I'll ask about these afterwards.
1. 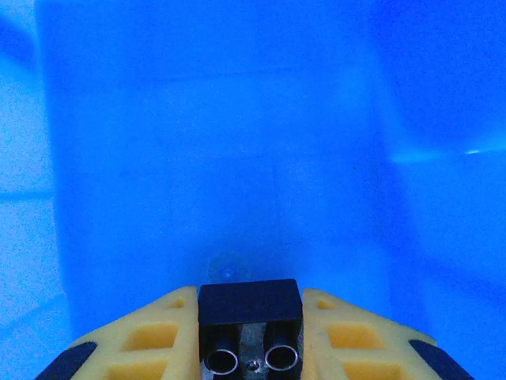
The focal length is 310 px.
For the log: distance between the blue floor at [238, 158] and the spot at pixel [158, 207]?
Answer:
35 millimeters
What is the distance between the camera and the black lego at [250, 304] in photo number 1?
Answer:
80 millimeters
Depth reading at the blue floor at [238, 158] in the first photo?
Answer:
118 millimeters
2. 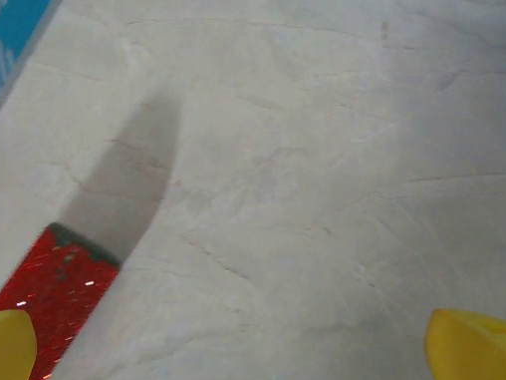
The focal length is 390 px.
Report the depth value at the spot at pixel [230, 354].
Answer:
162 millimeters
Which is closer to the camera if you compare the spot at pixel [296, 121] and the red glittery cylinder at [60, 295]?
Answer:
The red glittery cylinder at [60, 295]
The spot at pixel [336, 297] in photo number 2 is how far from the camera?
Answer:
162 millimeters
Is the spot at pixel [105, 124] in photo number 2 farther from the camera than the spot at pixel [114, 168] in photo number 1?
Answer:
Yes
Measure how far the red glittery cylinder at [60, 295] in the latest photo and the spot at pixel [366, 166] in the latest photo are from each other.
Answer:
143 millimeters
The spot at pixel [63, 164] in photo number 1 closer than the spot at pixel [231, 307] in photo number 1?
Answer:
No
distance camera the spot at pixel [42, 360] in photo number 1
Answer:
110 millimeters
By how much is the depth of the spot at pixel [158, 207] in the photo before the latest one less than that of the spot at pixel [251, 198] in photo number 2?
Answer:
67 millimeters
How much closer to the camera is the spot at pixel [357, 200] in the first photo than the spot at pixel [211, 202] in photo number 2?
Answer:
69 millimeters
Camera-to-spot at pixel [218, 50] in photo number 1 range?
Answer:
117 millimeters
